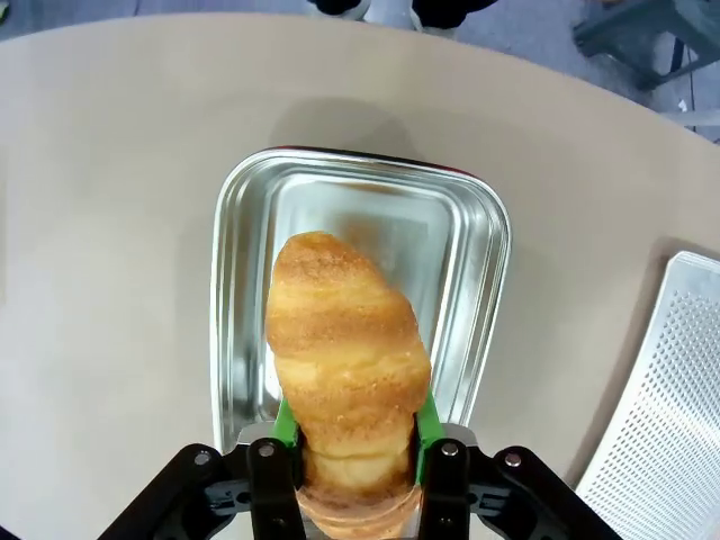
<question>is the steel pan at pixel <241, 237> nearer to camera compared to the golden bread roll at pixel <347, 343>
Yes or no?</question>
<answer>no</answer>
